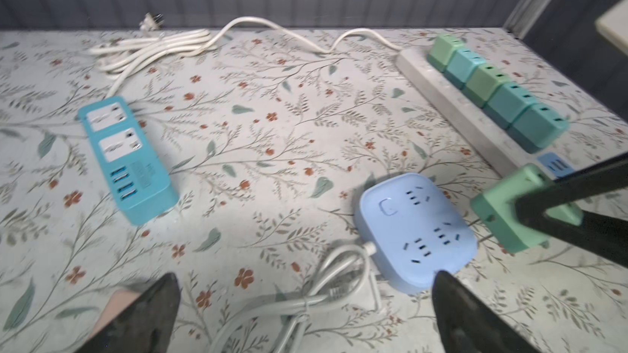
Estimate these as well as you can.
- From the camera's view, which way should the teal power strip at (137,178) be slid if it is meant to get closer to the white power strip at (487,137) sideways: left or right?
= right
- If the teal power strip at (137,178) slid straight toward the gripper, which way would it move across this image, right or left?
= right
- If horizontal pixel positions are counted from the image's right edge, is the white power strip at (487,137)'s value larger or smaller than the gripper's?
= smaller
